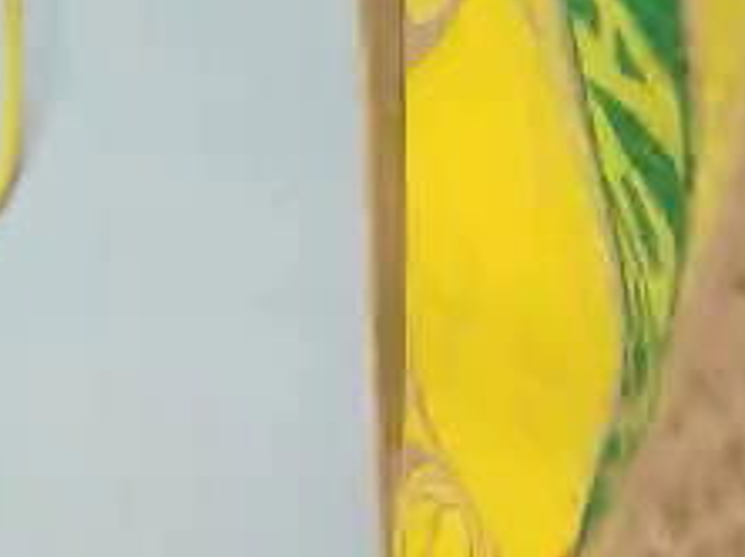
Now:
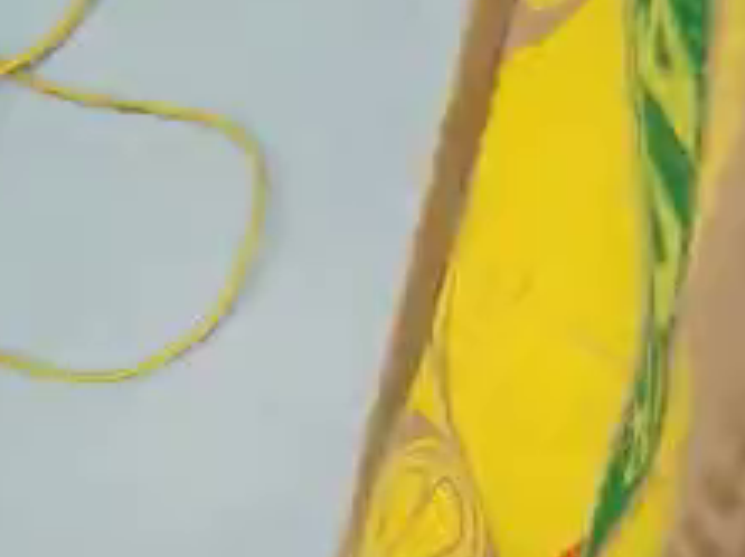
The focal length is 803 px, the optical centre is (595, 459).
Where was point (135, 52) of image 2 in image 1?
out of view
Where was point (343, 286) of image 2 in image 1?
[160, 99]
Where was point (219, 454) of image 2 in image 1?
[67, 362]
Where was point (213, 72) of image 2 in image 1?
out of view
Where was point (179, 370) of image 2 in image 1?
out of view
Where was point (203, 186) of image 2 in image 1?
out of view
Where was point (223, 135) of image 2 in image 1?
out of view
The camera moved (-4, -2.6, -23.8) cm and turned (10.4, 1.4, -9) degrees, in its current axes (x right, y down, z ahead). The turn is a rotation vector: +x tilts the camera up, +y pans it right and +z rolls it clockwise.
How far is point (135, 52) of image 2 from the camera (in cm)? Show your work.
Same point in image 1: out of view, so can't triangulate
Depth by eye ≈ 92.1 cm
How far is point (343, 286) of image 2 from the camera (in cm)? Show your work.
Same point in image 1: (160, 99)
Lens distortion: small
Without the rotation = (160, 99) rotated by (-10.4, -1.4, 9) degrees = (213, 199)
Disparity in x = 213 - 343 = -130 px
Pixels from centre = 213 - 595 = -382 px
Depth = (focal length × move right - pixels from centre × move ahead) / disparity = (803 × (-4) - (-382) × (-23.8)) / (-130) = (-3212 - 9091.6) / (-130) = -12303.6 / (-130) = 94.6 cm
